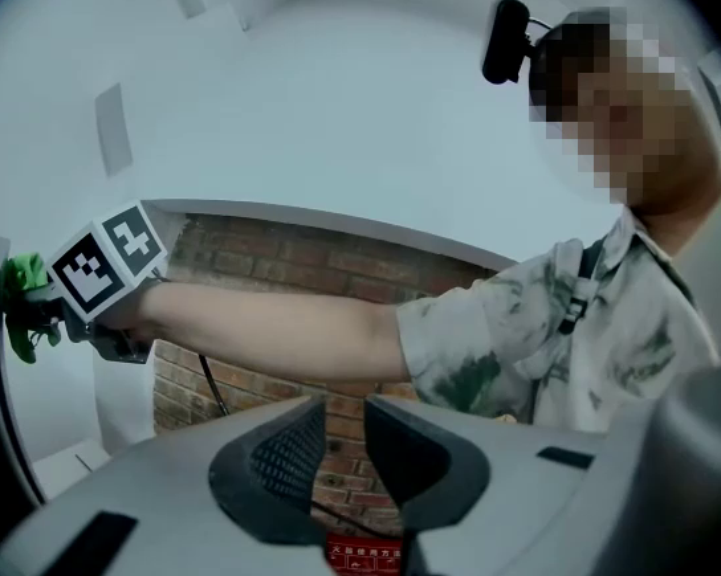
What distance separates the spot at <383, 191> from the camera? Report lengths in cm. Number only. 35.7
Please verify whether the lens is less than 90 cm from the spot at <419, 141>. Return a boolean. true
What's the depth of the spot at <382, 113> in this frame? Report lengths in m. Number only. 0.388
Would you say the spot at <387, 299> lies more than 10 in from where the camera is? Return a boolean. true
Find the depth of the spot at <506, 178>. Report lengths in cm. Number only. 39.7
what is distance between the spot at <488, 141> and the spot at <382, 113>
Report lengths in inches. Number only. 11.0
